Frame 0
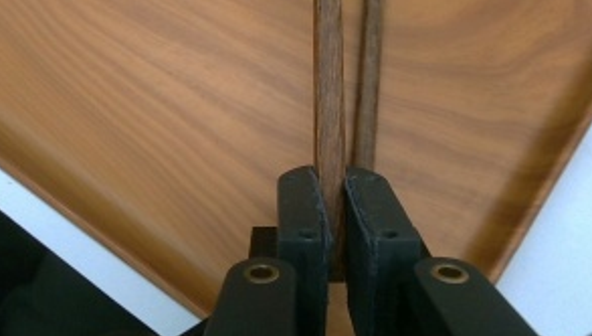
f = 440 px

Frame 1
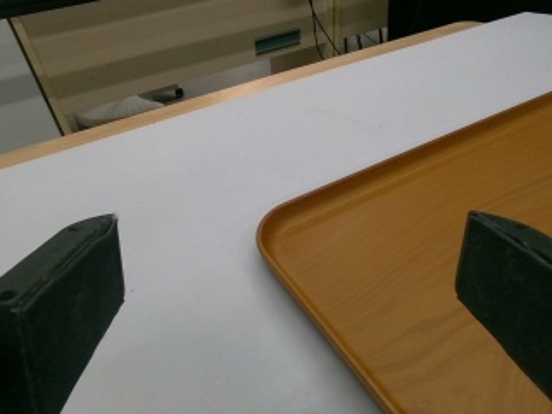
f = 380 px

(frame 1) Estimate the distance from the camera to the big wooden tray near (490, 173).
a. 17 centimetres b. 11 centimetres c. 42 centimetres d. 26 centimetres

d

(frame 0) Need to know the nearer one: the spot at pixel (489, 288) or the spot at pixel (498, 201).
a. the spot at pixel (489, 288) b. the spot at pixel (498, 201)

a

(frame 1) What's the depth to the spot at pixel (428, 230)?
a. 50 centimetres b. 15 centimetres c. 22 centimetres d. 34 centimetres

c

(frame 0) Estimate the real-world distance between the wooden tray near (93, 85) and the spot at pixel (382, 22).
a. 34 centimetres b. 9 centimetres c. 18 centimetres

b

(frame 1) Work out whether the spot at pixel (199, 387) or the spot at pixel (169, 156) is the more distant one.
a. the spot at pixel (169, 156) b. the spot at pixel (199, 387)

a

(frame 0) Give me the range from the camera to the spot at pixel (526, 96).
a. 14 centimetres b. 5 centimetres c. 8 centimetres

a

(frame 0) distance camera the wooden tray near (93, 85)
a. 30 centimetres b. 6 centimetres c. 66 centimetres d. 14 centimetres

d

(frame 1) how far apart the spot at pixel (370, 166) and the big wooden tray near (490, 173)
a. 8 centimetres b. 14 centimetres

a

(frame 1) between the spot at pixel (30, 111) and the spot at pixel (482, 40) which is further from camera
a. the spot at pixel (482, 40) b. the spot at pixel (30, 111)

b

